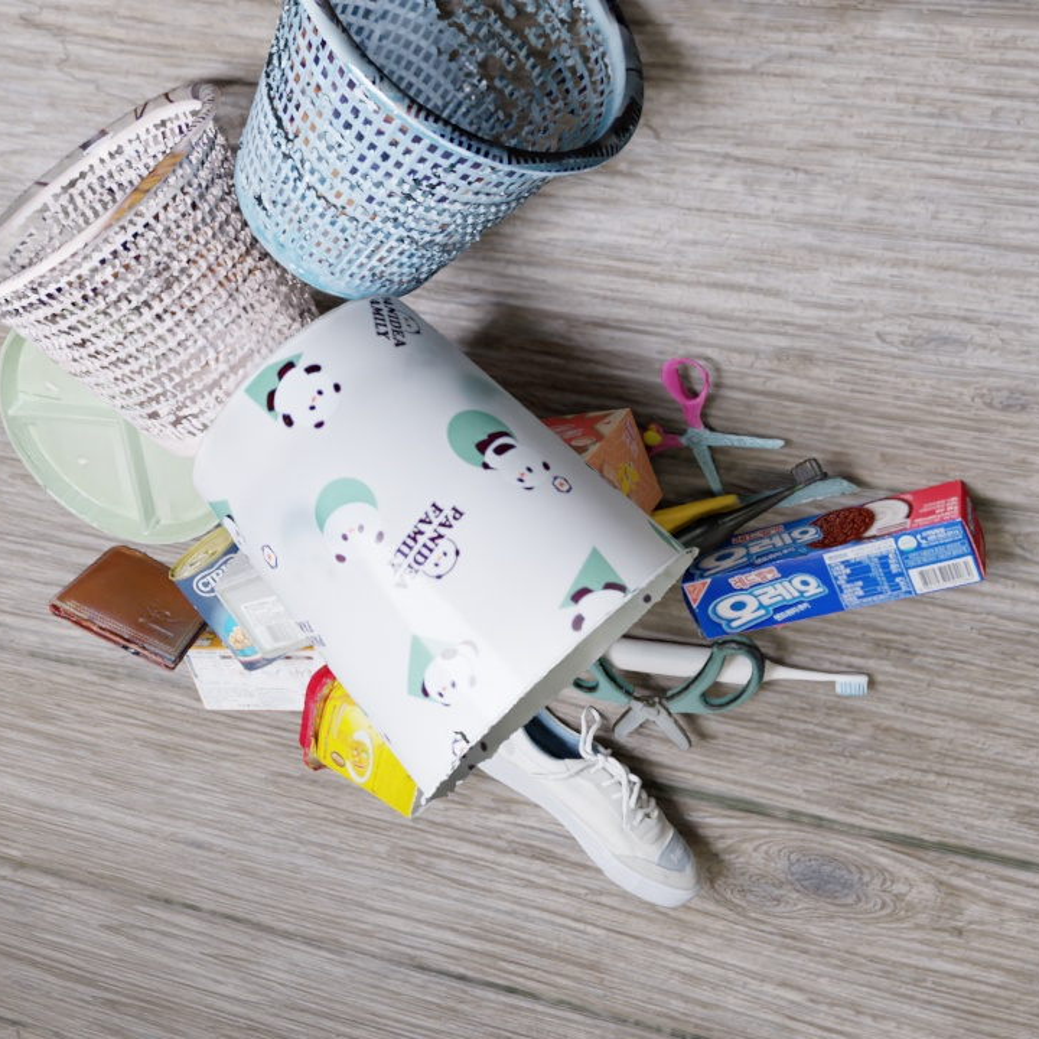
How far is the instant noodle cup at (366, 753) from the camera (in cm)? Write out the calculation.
Opposite edges: (307, 683), (411, 816)
True span: about 14.3 cm
Span in the image = sqrt((411 - 307)^2 + (816 - 683)^2) = 169 px
Focal length: about 1320 px
Distance from the camera = focal length * true span / span in the image = 1320 * 14.3 / 169 = 111.7 cm
